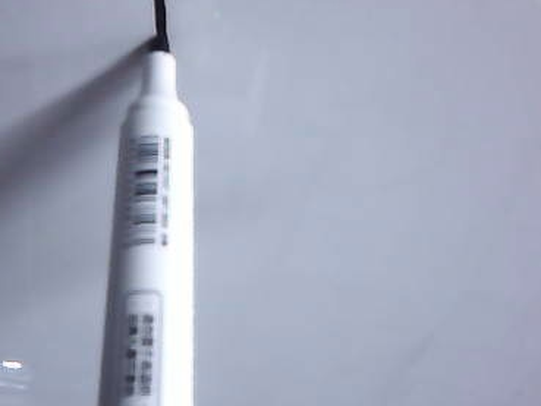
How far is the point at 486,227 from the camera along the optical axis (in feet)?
0.612

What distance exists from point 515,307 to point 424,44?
0.097 meters

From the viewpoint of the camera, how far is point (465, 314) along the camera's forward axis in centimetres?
21.2

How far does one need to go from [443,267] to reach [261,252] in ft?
0.173

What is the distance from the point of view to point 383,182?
17.7 centimetres

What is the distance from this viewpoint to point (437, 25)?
0.483 feet

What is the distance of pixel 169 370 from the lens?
100mm

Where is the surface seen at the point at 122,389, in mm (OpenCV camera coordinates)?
(-22, 28, 97)

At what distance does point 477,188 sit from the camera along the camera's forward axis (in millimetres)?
177

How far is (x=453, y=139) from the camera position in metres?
0.167

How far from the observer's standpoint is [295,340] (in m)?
0.224

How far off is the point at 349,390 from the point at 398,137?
4.47 inches

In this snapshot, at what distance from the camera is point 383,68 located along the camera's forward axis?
0.506 feet

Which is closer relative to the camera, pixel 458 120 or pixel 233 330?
pixel 458 120

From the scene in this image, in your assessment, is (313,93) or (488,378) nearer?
(313,93)

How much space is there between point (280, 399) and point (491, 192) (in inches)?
4.58

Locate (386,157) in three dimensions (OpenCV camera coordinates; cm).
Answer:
(2.9, -1.1, 17.1)

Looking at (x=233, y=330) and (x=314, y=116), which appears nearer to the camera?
(x=314, y=116)

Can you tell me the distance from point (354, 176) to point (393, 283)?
0.146 feet

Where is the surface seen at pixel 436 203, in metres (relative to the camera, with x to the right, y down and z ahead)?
(0.043, 0.000, 0.181)

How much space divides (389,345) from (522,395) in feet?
0.184
